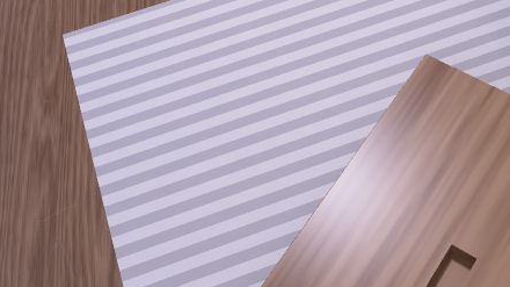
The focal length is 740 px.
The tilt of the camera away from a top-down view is 30 degrees.
